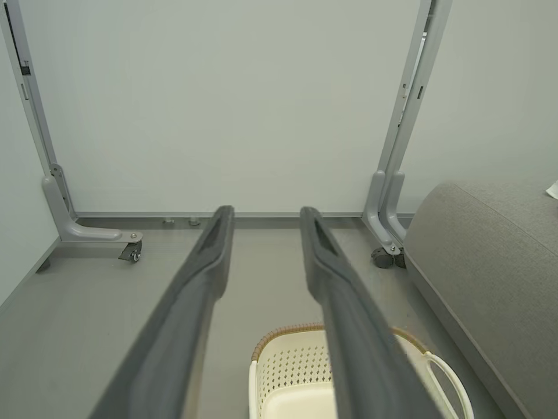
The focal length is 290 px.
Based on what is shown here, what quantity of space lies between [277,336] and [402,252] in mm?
530

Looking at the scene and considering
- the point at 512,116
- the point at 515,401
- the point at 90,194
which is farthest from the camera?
the point at 512,116

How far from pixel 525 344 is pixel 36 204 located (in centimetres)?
98.4

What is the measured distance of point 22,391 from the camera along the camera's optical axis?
47.6cm

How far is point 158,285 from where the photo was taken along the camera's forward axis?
2.388 ft

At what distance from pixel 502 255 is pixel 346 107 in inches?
20.06

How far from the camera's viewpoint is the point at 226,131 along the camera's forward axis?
77.8 cm

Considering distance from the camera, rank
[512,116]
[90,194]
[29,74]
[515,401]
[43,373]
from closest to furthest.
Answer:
[515,401] < [43,373] < [29,74] < [90,194] < [512,116]

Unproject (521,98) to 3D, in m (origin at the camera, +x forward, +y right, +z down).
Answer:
(0.873, 0.733, -0.335)

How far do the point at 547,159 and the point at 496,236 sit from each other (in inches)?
29.82

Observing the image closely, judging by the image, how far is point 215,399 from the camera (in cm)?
52.1

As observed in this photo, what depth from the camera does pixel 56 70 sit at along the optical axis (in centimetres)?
62.2

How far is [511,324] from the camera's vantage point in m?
0.48

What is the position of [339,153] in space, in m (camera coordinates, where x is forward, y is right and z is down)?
(0.874, 0.183, -0.171)

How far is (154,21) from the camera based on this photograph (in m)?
0.61

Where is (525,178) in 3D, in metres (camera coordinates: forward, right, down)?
(0.650, 0.546, -0.069)

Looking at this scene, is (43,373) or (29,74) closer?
(43,373)

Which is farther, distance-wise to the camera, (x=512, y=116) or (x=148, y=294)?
(x=512, y=116)

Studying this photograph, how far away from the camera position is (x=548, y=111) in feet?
2.99

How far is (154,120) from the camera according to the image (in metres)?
0.73

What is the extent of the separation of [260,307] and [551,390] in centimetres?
52.5

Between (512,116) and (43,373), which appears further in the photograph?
(512,116)

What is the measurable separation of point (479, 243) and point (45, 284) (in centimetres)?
99.5
